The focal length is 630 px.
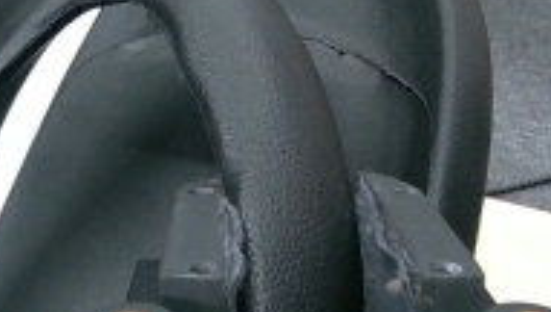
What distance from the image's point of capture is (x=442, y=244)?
0.265ft

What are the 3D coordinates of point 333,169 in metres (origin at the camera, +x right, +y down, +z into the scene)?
(0.008, 0.002, 0.094)

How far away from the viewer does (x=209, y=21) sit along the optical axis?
10.1 centimetres

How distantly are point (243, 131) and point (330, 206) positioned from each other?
1.7cm

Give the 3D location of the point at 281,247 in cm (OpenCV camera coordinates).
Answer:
(0.1, 1.3, 8.6)

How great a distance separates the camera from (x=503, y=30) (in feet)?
4.27

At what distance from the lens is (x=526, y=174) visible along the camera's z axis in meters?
1.11

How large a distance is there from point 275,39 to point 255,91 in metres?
0.01

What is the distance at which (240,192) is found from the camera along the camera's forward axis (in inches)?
3.50

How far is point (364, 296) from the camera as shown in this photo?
0.09m

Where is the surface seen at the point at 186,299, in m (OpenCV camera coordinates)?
(-0.011, 0.017, 0.074)

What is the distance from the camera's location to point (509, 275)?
0.34 meters

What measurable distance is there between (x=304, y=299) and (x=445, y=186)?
4.7 cm

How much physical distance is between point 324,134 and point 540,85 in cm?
122.5

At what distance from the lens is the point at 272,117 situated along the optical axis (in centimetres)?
9.3

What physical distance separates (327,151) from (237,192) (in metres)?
0.01

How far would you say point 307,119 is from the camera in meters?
0.09

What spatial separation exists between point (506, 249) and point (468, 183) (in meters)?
0.25
